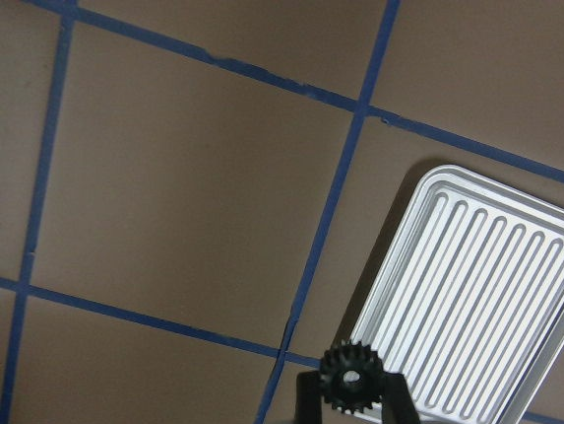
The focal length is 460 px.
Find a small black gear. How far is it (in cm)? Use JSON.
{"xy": [350, 369], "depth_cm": 13.9}
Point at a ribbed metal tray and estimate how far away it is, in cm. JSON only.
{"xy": [490, 271], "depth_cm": 42.1}
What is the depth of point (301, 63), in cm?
36.6
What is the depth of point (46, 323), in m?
0.42
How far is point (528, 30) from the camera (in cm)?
36.8
